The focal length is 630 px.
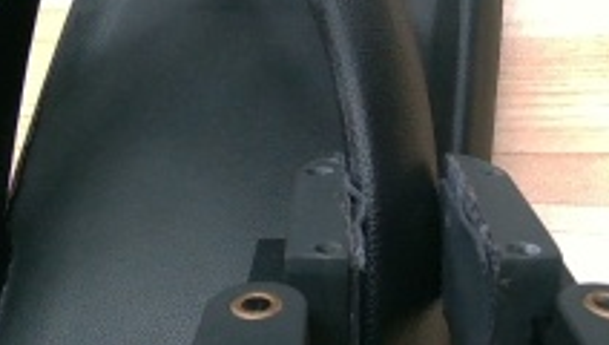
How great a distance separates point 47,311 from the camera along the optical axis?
0.526 ft

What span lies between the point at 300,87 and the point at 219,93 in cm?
2.3

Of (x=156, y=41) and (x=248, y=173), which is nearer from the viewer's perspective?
(x=248, y=173)

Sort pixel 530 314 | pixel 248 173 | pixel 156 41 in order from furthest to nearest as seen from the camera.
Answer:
pixel 156 41
pixel 248 173
pixel 530 314

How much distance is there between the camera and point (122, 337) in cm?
14.4

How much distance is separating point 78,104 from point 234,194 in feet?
0.202

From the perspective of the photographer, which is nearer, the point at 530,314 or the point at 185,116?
the point at 530,314

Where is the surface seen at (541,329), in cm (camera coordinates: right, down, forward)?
(2.8, 1.8, 7.1)

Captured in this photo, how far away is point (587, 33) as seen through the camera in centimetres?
15.6

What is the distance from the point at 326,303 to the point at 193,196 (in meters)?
0.090

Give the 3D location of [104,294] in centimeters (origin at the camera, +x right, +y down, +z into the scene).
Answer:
(-4.8, 3.0, 15.4)

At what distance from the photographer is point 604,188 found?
5.44 inches

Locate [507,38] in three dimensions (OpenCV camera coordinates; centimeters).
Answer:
(5.4, -3.5, 16.1)

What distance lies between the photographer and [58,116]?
185 millimetres

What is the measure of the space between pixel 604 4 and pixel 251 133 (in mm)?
98

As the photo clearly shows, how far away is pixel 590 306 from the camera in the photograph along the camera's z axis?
0.219 ft

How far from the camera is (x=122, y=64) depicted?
0.185 metres

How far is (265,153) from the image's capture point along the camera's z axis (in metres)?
0.157

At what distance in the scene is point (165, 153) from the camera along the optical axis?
16.8cm

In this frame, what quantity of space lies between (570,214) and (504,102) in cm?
3.3

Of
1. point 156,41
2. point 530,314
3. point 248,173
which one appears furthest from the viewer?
point 156,41

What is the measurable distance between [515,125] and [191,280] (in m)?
0.086
